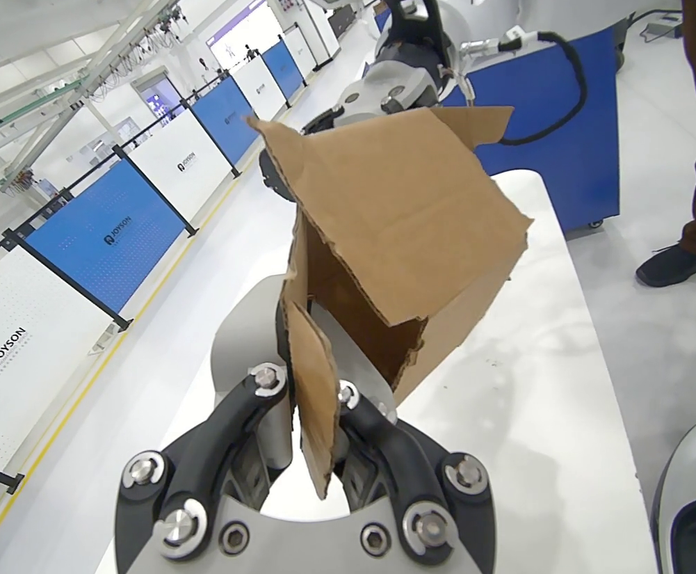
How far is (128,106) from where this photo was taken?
17.289 ft

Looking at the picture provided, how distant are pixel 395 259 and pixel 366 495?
0.060 metres

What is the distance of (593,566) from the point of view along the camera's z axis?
224 mm

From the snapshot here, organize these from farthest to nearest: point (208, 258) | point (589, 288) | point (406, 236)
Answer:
point (208, 258), point (589, 288), point (406, 236)

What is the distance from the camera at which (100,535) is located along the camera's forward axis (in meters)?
1.202

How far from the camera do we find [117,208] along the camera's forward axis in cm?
281.2

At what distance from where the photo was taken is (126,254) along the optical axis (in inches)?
110.00

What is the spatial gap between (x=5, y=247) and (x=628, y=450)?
324.9 cm

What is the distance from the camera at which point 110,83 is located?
5.118 m

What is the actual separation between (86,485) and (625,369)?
2.296 meters

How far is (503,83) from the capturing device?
0.942m

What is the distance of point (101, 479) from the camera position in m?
1.449

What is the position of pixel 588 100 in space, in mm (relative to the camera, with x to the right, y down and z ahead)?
(644, -499, 954)

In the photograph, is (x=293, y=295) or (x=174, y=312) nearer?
(x=293, y=295)

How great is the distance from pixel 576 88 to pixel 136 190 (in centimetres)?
339.5

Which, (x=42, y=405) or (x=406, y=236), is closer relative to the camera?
(x=406, y=236)

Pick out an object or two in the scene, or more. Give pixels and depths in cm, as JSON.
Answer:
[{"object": "table", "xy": [539, 417], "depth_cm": 31.1}, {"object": "carton", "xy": [398, 231], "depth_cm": 9.4}]

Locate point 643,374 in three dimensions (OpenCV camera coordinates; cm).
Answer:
(75.3, 22.2, 88.8)
